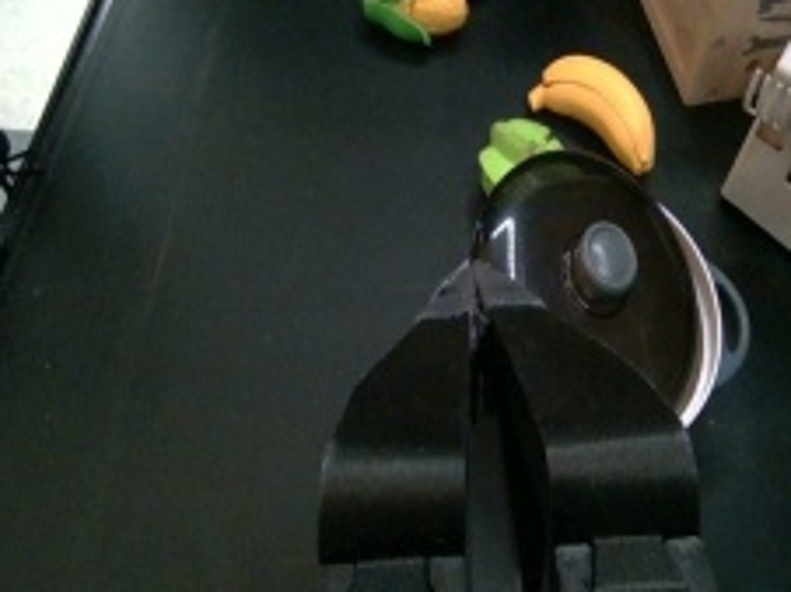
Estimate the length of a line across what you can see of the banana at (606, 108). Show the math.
True size ~ 8.1 cm
Edges: (544, 70), (654, 138)
Apparent size = sqrt((654 - 544)**2 + (138 - 70)**2) = 129 px
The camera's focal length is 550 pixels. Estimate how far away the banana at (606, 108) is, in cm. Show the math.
Distance = focal length * true size / apparent size = 550 * 8.1 / 129 = 34.5 cm
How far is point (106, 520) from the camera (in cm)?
25.4
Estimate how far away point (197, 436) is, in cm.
27.3
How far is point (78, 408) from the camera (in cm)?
28.0
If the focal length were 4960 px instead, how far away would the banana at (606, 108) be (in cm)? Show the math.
Distance = focal length * true size / apparent size = 4960 * 8.1 / 129 = 311.4 cm
